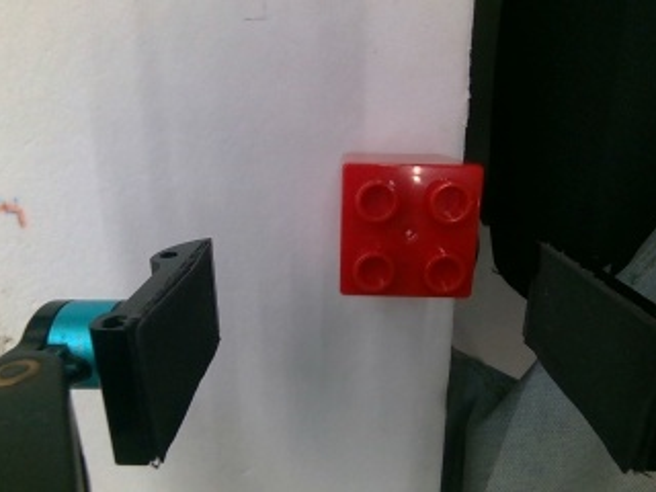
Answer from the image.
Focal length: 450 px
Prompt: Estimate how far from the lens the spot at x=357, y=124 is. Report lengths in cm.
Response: 13.5 cm.

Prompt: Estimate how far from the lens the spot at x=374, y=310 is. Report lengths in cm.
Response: 14.9 cm.

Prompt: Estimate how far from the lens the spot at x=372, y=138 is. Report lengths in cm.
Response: 13.6 cm.

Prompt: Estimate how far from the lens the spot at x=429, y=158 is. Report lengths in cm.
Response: 13.5 cm.

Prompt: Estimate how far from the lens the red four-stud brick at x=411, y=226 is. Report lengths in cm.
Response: 10.1 cm.

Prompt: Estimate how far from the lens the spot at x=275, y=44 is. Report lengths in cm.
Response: 13.2 cm.

